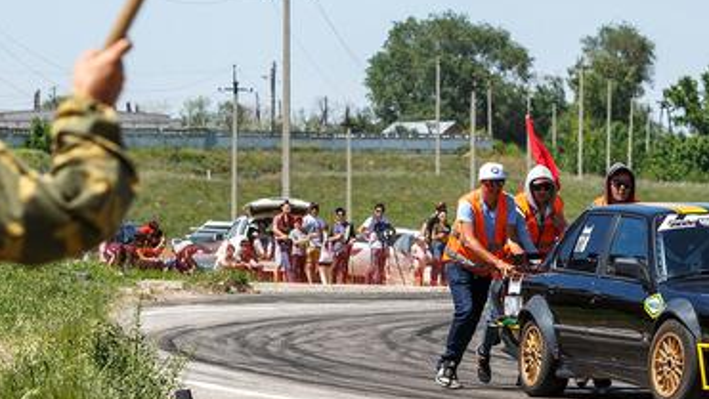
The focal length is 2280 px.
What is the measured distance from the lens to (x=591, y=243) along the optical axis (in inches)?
676

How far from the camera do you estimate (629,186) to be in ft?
61.4

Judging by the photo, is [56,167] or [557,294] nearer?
[56,167]

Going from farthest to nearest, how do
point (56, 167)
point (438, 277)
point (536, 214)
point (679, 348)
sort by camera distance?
1. point (438, 277)
2. point (536, 214)
3. point (679, 348)
4. point (56, 167)

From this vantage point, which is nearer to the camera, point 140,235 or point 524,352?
point 524,352

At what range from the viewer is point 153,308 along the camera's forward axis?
3298 cm

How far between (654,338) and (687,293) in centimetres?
41

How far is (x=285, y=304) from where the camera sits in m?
35.3

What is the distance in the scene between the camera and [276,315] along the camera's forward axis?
30.8m

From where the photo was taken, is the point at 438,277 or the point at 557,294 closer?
the point at 557,294

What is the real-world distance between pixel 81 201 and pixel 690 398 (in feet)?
38.4

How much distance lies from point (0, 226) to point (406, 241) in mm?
50523

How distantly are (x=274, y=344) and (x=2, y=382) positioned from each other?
1245 cm

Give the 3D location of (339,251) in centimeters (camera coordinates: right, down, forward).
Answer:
(-32, 110, 4872)

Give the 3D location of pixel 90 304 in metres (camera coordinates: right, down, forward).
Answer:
(-2.46, 0.98, 21.39)

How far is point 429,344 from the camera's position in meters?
24.3

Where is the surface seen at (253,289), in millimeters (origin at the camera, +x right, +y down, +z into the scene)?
(-1880, 1667, 42527)

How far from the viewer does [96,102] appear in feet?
13.9

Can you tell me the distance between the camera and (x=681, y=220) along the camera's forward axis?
53.9 ft

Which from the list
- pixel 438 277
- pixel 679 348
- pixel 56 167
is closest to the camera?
pixel 56 167

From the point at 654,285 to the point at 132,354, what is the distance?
381cm

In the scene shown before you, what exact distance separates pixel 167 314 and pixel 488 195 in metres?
13.7

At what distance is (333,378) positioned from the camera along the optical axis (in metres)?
19.0
